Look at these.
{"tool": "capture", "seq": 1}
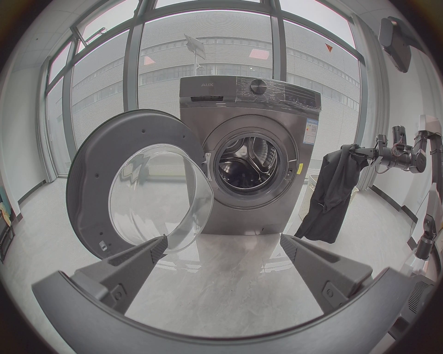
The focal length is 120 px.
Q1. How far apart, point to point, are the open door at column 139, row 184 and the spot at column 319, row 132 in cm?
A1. 174

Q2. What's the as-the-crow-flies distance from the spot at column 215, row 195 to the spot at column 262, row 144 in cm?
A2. 46

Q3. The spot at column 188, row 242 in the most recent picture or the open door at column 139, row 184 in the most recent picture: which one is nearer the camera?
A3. open door at column 139, row 184 in the most recent picture

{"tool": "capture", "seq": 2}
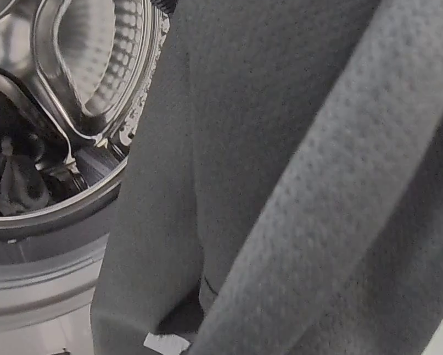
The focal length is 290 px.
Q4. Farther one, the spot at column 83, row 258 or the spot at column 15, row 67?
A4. spot at column 15, row 67

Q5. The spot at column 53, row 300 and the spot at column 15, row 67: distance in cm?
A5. 33

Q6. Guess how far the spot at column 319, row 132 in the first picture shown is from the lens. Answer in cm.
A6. 114

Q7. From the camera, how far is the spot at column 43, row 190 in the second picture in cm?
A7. 32

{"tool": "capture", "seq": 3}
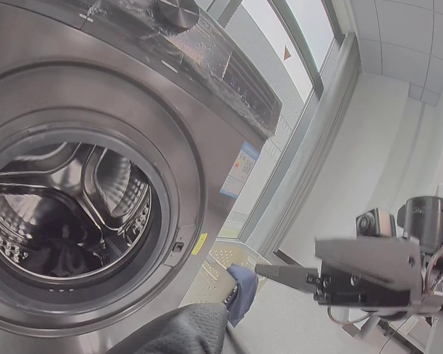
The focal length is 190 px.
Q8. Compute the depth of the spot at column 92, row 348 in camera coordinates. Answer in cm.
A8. 27

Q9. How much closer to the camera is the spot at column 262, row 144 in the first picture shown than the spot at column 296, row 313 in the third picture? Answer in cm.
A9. 40

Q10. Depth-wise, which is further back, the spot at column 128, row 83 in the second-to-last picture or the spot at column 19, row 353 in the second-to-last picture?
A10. spot at column 128, row 83 in the second-to-last picture

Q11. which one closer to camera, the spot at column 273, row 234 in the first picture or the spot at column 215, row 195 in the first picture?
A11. spot at column 215, row 195 in the first picture

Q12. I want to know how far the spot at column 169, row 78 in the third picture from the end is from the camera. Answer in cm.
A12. 92

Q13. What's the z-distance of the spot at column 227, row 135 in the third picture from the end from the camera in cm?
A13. 46

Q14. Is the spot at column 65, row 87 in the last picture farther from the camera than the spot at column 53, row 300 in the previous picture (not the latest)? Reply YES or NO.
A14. NO

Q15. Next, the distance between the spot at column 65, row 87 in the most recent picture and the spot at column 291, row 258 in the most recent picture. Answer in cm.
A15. 255

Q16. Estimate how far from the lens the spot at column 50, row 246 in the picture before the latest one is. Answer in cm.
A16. 25

